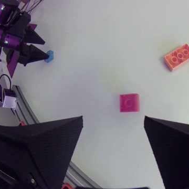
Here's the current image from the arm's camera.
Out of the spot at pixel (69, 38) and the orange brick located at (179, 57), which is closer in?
The orange brick located at (179, 57), by the look of it.
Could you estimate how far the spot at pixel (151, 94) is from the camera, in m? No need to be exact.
That's 0.22 m.
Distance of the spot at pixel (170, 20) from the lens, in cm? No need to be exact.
Depth: 21 cm.
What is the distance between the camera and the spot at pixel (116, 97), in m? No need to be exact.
It's about 0.26 m away.
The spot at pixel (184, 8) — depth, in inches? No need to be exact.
Depth: 7 in.
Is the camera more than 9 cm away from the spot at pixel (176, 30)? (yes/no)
Yes
